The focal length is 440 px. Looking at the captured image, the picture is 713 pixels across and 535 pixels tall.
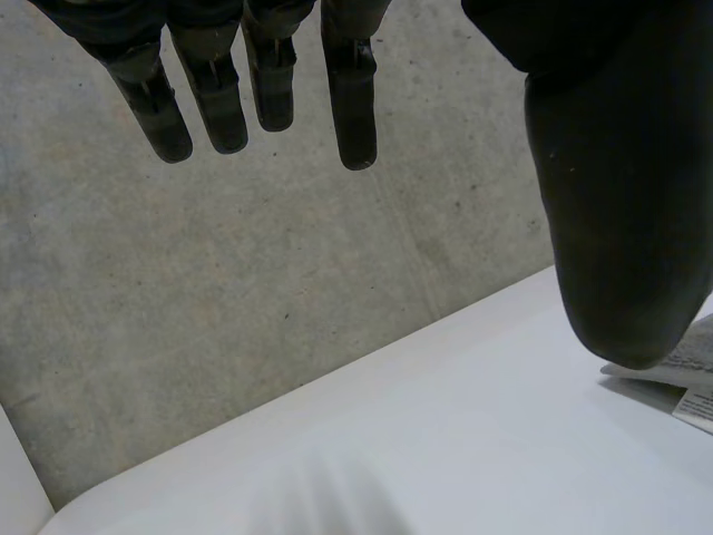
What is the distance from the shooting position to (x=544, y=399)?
0.313 m

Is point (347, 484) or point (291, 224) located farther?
point (291, 224)

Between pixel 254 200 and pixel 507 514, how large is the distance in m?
0.497

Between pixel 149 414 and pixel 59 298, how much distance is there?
0.618ft

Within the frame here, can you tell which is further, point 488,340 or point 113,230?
point 113,230

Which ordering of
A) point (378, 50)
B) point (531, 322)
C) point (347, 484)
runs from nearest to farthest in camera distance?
1. point (347, 484)
2. point (531, 322)
3. point (378, 50)

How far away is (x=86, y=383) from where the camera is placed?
0.559 metres

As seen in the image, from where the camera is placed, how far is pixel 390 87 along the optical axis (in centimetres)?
65.5

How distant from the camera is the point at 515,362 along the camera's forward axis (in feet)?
1.289

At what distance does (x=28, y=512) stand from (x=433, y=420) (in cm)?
48.0

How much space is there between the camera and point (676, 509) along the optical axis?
0.188 metres

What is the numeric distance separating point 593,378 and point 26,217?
645mm

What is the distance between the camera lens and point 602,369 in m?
0.315

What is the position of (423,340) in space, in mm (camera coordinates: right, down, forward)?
(90, 94, 596)

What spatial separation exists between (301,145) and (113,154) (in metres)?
0.247

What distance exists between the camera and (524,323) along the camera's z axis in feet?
1.596

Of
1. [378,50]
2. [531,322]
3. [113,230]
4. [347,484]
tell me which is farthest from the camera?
[378,50]

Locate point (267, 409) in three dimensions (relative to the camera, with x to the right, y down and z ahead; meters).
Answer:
(-0.118, 0.183, 0.576)

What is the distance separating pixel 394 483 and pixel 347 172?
454mm

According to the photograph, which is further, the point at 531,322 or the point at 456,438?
the point at 531,322

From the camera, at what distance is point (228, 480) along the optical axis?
394 millimetres

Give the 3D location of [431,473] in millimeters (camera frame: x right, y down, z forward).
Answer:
(48, 131, 282)

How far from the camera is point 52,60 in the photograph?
1.803 ft
